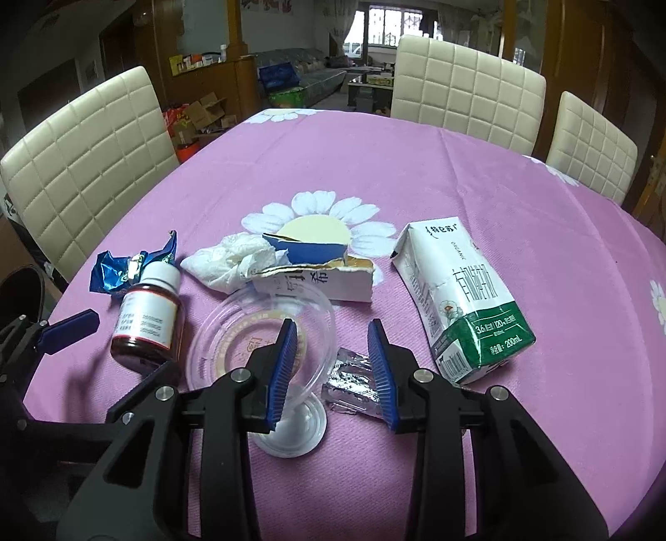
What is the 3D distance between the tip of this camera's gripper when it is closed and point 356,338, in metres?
0.025

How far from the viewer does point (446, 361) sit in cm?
12.3

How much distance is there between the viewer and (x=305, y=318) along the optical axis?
0.158 metres

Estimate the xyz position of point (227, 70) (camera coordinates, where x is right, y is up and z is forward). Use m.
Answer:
(-0.867, 1.629, 1.527)

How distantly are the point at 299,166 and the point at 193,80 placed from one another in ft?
7.812

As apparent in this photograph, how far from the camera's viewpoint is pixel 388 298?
16.9 centimetres

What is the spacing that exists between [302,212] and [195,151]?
7.586 ft

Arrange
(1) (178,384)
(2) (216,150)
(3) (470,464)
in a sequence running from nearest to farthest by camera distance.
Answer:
(3) (470,464) < (1) (178,384) < (2) (216,150)

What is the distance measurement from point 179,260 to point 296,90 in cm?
264.2

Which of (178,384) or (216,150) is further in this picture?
(216,150)

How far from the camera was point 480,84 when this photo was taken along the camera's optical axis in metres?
0.423

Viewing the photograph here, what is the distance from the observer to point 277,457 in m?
0.104

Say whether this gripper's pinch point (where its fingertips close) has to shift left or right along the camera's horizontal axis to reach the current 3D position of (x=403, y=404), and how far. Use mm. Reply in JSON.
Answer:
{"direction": "right", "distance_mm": 20}

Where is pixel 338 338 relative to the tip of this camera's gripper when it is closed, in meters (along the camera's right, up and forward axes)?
(0.002, -0.006, 0.021)

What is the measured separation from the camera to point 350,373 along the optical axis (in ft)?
0.367

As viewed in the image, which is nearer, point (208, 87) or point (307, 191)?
point (307, 191)

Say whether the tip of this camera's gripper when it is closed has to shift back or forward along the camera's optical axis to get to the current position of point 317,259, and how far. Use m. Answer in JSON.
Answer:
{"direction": "forward", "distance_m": 0.028}

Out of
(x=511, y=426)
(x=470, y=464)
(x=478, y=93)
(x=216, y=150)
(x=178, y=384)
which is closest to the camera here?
(x=511, y=426)

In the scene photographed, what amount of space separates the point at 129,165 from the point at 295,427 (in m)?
0.581

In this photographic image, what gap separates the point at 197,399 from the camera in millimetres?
67

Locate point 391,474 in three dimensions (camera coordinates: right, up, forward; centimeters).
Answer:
(3.0, -10.6, 9.7)

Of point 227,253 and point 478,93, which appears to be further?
point 478,93

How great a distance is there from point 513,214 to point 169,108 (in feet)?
8.872

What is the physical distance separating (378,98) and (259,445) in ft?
10.727

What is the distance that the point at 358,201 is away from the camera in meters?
0.239

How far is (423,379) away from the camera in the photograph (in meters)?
0.074

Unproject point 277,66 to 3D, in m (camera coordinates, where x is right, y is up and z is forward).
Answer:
(-0.583, 2.125, 2.049)
